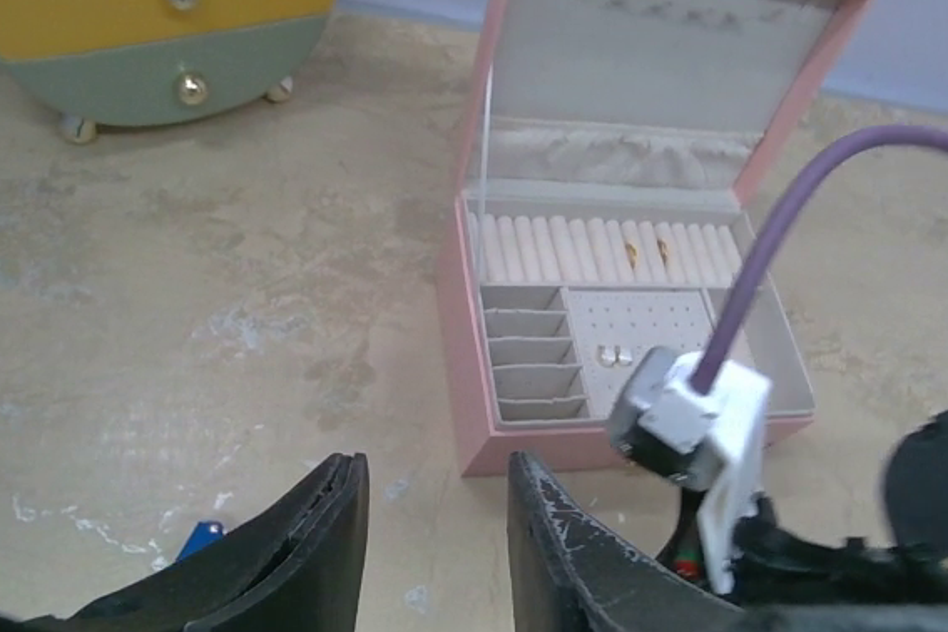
sideways move to the open pink box located at (557, 447): 6.0 cm right
the open pink box located at (557, 447) forward distance from tips along the approach axis: 17.4 cm
